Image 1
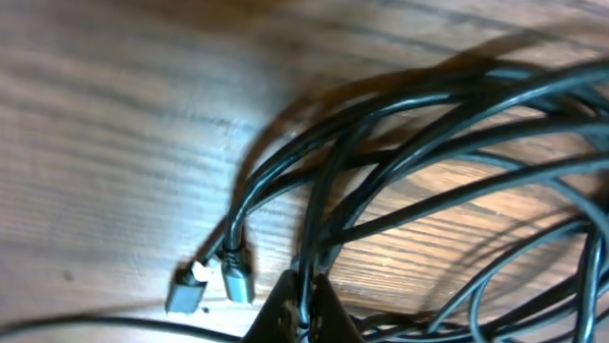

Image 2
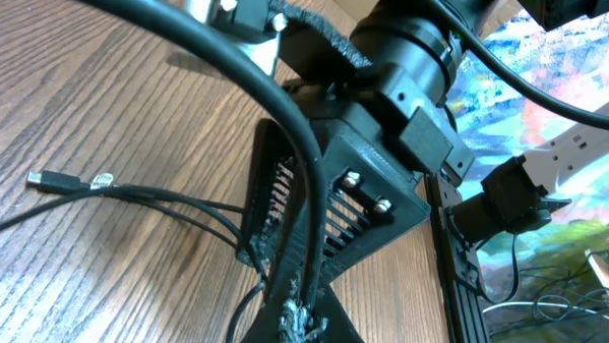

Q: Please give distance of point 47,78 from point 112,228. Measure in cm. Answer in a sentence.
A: It's about 12.9 centimetres.
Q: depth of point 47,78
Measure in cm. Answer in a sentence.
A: Point 47,78 sits about 25.1 centimetres away.
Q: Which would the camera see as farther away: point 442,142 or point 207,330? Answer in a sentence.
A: I'd go with point 207,330.
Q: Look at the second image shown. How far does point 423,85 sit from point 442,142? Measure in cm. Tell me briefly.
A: Roughly 3.5 centimetres.
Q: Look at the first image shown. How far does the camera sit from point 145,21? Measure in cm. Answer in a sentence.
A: I'd say 6.7 centimetres.
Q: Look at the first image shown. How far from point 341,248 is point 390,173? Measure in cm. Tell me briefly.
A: Roughly 4.5 centimetres.
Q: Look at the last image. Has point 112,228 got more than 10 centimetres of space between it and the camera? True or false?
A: True.
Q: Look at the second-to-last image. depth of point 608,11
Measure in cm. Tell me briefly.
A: Approximately 6.8 centimetres.
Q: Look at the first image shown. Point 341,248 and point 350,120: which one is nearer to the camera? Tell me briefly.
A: Point 350,120.
